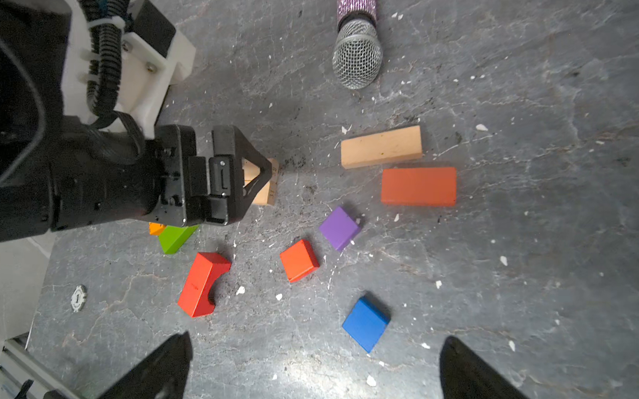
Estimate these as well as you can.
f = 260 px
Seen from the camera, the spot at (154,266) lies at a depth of 36cm.
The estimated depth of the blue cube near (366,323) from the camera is 22cm.
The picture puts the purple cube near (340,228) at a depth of 24cm.
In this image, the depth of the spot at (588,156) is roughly 19cm.
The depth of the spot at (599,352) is 17cm.
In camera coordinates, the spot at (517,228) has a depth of 20cm.
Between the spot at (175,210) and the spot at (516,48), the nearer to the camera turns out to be the spot at (175,210).
